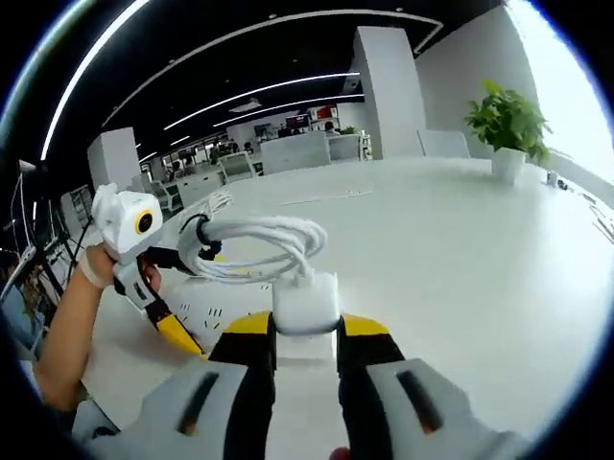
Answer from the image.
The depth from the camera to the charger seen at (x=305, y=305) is 10.3 centimeters.
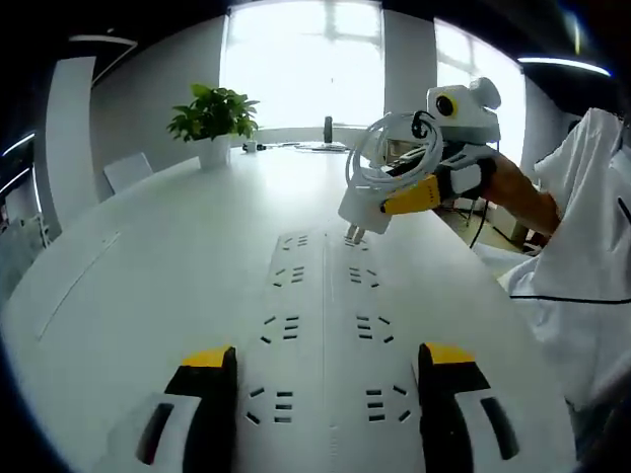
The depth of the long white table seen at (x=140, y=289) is 17.1 centimeters.
